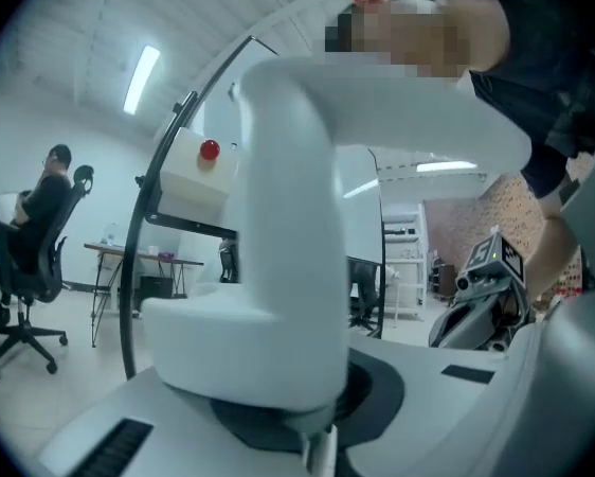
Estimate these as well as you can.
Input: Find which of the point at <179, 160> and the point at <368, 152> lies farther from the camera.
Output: point at <368, 152>
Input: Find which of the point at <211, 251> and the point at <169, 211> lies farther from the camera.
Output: point at <211, 251>
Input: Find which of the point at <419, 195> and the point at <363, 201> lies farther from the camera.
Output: point at <419, 195>
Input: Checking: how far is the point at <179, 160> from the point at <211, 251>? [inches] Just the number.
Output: 124.4
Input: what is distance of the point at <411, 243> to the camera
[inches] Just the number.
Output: 112.1
